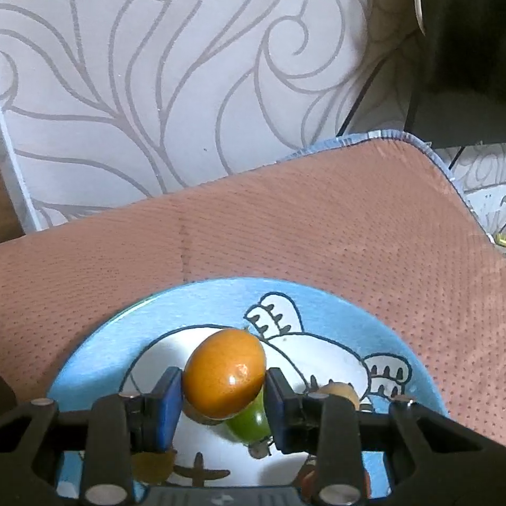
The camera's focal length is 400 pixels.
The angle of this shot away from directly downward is 48 deg.
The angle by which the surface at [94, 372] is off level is 52 deg.
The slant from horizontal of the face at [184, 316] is 48 deg.
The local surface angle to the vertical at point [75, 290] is 90 deg.
